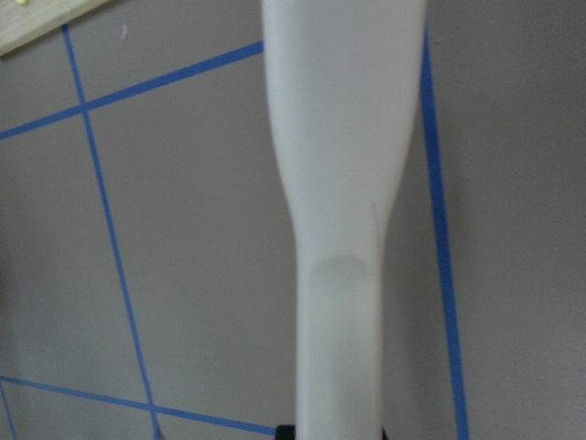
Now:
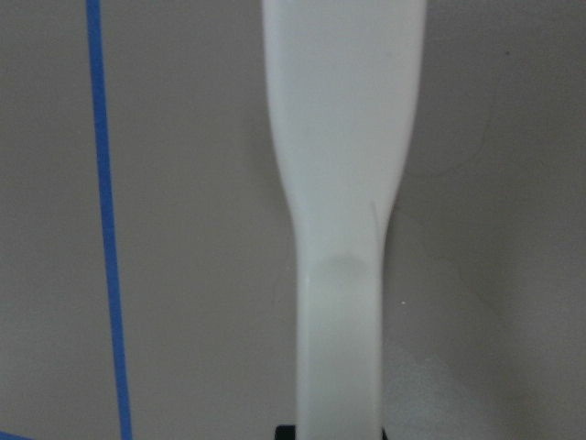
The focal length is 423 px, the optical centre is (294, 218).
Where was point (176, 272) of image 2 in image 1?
[541, 293]
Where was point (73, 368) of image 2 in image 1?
[430, 385]
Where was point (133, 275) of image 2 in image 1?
[494, 299]
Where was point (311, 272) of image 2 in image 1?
moved
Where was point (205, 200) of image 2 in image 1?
[573, 227]
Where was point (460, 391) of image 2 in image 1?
out of view
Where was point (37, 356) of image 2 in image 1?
[393, 376]
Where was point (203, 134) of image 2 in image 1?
[570, 170]
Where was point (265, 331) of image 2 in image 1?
out of view
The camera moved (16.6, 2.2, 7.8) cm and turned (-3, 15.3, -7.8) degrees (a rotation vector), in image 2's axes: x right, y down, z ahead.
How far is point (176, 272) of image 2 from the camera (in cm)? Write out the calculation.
Match in image 1: (541, 293)
Lens distortion: small
Without the rotation = (541, 293) rotated by (3, -15.3, 7.8) degrees = (397, 286)
Disparity in x = 397 - 176 = 221 px
Pixels from centre = 397 - 294 = 103 px
Depth = (focal length · move right - pixels from centre · move ahead) / disparity = (423 · 16.6 - 103 · 7.8) / 221 = (7021.8 - 803.4) / 221 = 6218.4 / 221 = 28.1 cm
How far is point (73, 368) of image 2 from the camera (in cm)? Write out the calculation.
Match in image 1: (430, 385)
Lens distortion: small
Without the rotation = (430, 385) rotated by (3, -15.3, 7.8) degrees = (291, 362)
Disparity in x = 291 - 73 = 218 px
Pixels from centre = 291 - 294 = -3 px
Depth = (focal length · move right - pixels from centre · move ahead) / disparity = (423 · 16.6 - (-3) · 7.8) / 218 = (7021.8 - (-23.4)) / 218 = 7045.2 / 218 = 32.3 cm
